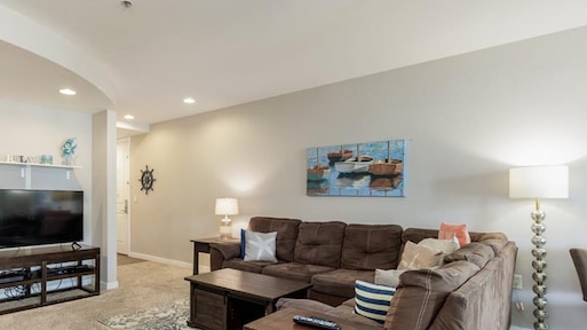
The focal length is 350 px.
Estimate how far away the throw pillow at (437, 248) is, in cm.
285.4
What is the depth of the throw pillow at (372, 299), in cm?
191.2
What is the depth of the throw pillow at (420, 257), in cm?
287.5
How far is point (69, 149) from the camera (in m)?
4.680
